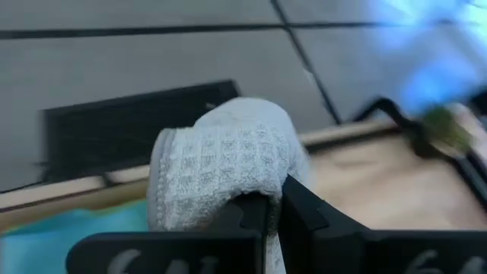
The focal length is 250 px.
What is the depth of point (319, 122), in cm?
165.8
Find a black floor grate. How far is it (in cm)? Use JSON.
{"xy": [115, 125], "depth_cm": 70.6}
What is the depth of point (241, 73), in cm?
170.2
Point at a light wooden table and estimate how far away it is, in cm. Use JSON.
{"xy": [365, 171], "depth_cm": 50.3}
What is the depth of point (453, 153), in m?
0.508
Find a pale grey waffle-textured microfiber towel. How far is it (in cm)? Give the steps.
Location: (221, 163)
Edge pixels: (152, 157), (281, 191)
Size in pixels = √((281 - 152)² + (191 - 157)²) = 133 px
Actual size ≈ 4.7 cm
Distance from the camera = focal length × actual size / size in pixels = 250 × 4.7 / 133 = 8.8 cm
